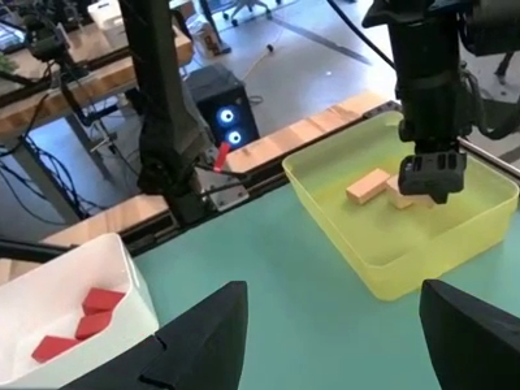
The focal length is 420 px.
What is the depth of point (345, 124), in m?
0.735
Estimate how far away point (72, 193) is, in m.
1.618
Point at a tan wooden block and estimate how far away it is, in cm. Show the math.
Position in the image: (368, 186)
Edge pixels: (349, 199), (387, 174)
Size in pixels = √((387 - 349)² + (199 - 174)²) = 45 px
True size ≈ 6.5 cm
Depth = focal length × true size / size in pixels = 420 × 6.5 / 45 = 60.7 cm
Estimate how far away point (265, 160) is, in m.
0.719
